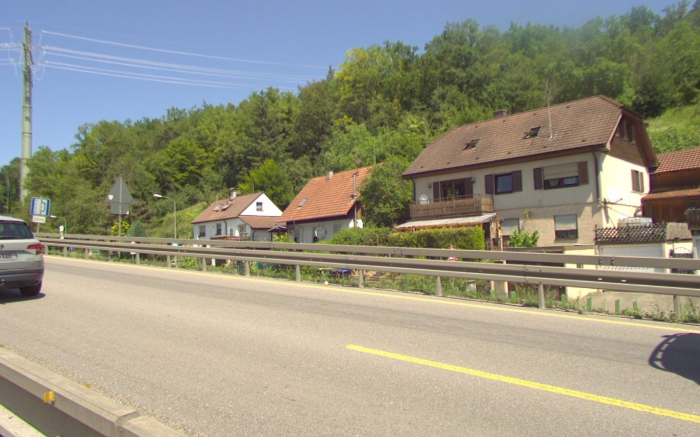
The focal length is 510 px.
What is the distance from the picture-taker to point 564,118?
3168 centimetres

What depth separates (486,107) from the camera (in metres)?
64.7

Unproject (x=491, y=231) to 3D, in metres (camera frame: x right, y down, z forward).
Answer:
(8.54, 0.75, 31.71)

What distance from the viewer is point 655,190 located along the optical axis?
3389 cm

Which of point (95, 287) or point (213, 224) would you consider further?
point (213, 224)

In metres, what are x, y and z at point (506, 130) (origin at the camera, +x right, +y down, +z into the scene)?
(10.26, -5.68, 34.31)

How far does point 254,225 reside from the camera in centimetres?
5511

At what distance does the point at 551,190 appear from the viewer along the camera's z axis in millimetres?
29384

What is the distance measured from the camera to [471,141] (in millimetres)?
35252

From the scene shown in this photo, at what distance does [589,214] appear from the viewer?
27909 millimetres

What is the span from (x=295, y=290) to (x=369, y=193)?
2813 cm

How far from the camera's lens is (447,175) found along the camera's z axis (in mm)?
33834

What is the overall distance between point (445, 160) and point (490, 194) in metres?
4.46

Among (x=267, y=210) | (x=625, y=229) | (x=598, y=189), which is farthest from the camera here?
(x=267, y=210)

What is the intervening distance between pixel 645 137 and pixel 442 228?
46.2 feet

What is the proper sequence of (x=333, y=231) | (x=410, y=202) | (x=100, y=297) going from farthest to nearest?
(x=333, y=231)
(x=410, y=202)
(x=100, y=297)

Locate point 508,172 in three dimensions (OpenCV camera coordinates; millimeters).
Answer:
(9409, -2703, 31093)

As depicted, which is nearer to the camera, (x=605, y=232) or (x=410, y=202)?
(x=605, y=232)

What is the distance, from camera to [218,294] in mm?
10270

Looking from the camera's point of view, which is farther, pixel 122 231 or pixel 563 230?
pixel 122 231

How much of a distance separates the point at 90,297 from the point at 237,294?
2.81m

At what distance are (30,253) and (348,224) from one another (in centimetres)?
3463

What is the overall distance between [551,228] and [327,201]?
21.0 m
